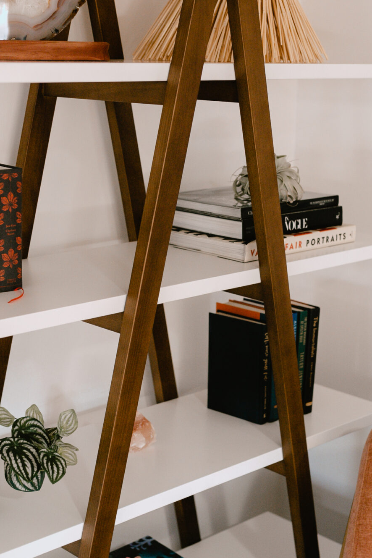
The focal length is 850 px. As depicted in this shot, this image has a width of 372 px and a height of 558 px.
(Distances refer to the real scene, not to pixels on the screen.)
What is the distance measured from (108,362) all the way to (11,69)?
0.82m

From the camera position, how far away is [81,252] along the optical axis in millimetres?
1503

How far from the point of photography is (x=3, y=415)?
3.98 feet

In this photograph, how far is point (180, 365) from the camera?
189 cm

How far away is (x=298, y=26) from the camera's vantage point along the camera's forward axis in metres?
1.48

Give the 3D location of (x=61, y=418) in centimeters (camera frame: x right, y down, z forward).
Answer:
(-19, 21, 129)

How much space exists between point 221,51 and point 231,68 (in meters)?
0.18

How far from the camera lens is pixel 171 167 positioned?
3.85ft

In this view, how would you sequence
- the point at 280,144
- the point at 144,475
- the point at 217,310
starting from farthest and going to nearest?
the point at 280,144
the point at 217,310
the point at 144,475

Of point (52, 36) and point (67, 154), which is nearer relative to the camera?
point (52, 36)

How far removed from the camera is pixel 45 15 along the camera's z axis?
1.23 meters

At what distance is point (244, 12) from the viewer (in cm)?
123

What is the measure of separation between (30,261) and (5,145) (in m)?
0.21

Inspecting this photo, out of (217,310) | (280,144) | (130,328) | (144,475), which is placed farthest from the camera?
(280,144)

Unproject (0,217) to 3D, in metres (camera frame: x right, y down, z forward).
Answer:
(-0.26, -0.08, 1.16)

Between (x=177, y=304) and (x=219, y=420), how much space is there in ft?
0.99

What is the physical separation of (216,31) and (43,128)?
1.11 ft

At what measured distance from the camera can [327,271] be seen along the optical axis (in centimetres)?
206

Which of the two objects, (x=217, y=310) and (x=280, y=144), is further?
(x=280, y=144)

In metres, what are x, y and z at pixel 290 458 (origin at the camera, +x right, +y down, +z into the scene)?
(0.18, 0.31, 1.50)

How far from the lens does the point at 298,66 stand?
4.49 feet

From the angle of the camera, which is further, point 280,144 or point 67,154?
point 280,144

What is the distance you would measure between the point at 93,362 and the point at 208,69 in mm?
678
